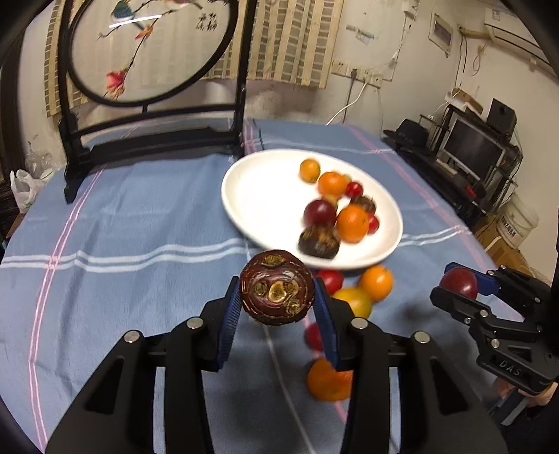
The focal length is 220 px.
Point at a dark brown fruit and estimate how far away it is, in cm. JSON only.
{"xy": [276, 283], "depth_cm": 10.6}
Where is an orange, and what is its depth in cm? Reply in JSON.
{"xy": [352, 224], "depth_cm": 24.0}
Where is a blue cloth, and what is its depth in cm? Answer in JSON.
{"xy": [146, 244], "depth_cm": 21.6}
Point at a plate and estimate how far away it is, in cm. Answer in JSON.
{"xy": [265, 196], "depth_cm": 30.4}
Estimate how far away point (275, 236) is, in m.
0.250
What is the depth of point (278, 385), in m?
0.139
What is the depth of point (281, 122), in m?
0.571
